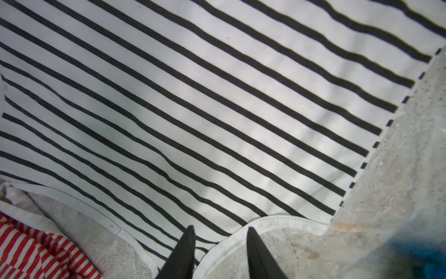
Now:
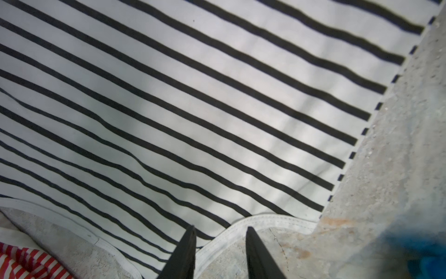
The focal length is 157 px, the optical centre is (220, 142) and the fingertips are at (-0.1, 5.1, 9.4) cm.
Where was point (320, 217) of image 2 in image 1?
[331, 220]
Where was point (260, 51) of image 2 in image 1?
[285, 68]
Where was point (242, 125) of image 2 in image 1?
[265, 132]
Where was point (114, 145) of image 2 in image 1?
[145, 143]
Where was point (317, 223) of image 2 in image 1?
[328, 226]
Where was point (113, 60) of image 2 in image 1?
[153, 67]
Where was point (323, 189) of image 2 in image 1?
[335, 194]
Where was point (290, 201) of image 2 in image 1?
[304, 204]
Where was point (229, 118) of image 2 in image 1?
[253, 125]
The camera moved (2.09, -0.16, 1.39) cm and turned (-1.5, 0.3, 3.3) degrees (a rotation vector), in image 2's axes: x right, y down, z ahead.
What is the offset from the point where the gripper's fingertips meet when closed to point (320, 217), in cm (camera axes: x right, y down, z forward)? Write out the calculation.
Match in image 1: (331, 220)
Lens distortion: small
Corrected for the turn = (331, 220) rotated by (1.5, -0.3, -3.3) degrees = (333, 208)
Parallax in x = 333 - 320 = 13 px
Pixels from centre = 333 - 220 = 113 px
Depth = (focal length * move right - pixels from centre * move ahead) / parallax = (157 * 2.09 - 113 * 1.39) / 13 = (328.13 - 157.07) / 13 = 171.06 / 13 = 13.2 cm
Right of the camera ≈ 8.4 cm
Down from the camera ≈ 5.8 cm
From the fingertips = (right, down, depth) - fingertips = (8.4, 5.8, 13.2) - (-0.1, 5.1, 9.4) = (8.5, 0.7, 3.8) cm
Would closing now pinch that exact spot? no
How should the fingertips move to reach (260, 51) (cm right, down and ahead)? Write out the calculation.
Match in image 1: (285, 68)
Lens distortion: small
Corrected for the turn = (285, 68) rotated by (1.5, -0.3, -3.3) degrees = (280, 59)
Parallax in x = 280 - 260 = 20 px
Pixels from centre = 280 - 220 = 60 px
Depth = (focal length * move right - pixels from centre * move ahead) / parallax = (157 * 2.09 - 60 * 1.39) / 20 = (328.13 - 83.4) / 20 = 244.73 / 20 = 12.2 cm
Right of the camera ≈ 3.1 cm
Down from the camera ≈ -6.7 cm
From the fingertips = (right, down, depth) - fingertips = (3.1, -6.7, 12.2) - (-0.1, 5.1, 9.4) = (3.2, -11.8, 2.8) cm
Would closing now pinch that exact spot? no
